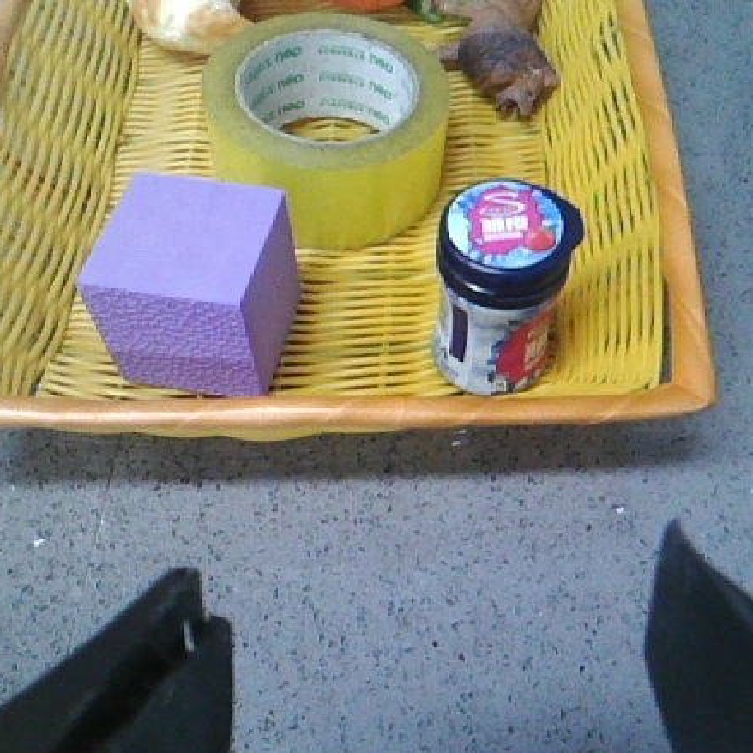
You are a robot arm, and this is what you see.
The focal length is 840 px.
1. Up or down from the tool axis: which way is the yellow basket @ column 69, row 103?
up
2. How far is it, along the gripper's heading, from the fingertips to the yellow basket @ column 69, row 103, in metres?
0.330 metres
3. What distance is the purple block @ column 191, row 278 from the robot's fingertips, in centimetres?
21.1 centimetres
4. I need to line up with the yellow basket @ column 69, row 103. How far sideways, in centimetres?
left 17.2 centimetres
